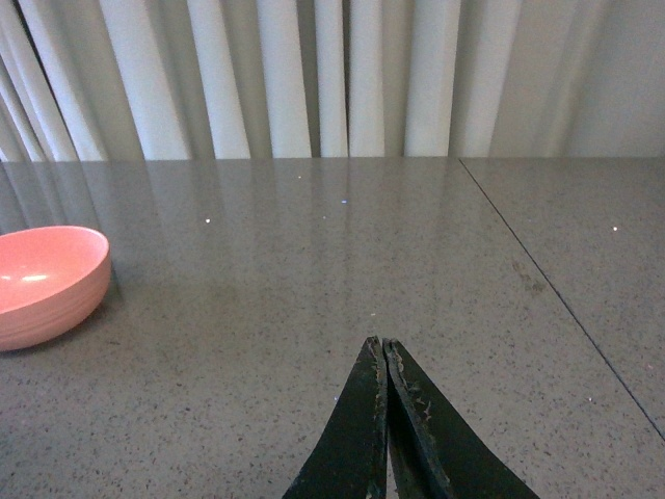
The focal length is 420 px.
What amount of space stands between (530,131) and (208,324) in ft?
2.09

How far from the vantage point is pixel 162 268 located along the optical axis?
41.1 centimetres

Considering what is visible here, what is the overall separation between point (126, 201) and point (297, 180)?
0.24 m

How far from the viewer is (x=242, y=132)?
2.269ft

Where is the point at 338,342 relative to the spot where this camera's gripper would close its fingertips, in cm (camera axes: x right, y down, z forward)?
(-0.4, 4.4, 21.1)

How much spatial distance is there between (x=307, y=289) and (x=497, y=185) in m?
0.37

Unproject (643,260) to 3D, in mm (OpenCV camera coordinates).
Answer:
(313, 6, 412)

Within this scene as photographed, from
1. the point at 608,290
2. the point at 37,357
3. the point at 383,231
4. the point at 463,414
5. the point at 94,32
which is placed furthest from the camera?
the point at 94,32

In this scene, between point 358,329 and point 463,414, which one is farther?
point 358,329

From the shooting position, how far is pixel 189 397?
269 millimetres

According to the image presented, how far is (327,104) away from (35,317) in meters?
0.52

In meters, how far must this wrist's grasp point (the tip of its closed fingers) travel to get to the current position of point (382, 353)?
0.01

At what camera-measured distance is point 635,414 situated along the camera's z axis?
255 mm

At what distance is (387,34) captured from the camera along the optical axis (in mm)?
623

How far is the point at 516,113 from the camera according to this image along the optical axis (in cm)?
68.8

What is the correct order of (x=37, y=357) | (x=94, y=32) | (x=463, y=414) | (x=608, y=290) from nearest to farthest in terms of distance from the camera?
1. (x=463, y=414)
2. (x=37, y=357)
3. (x=608, y=290)
4. (x=94, y=32)

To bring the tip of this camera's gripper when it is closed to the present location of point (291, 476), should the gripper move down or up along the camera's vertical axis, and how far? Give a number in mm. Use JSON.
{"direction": "down", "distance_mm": 97}

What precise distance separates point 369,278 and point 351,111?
1.261ft

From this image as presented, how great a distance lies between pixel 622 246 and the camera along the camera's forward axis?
436 mm

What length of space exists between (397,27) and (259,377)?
57.0cm

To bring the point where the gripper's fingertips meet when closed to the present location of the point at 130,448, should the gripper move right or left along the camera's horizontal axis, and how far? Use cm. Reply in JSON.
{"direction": "left", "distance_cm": 12.5}

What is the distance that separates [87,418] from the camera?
0.841ft

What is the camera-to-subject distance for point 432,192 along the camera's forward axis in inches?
22.63

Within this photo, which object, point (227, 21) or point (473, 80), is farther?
point (473, 80)

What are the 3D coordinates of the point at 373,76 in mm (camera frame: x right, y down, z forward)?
(63, -277, 640)

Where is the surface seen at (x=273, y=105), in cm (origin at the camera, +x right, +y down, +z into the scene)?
(-9.5, -24.0, 66.5)

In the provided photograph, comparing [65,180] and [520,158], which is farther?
[520,158]
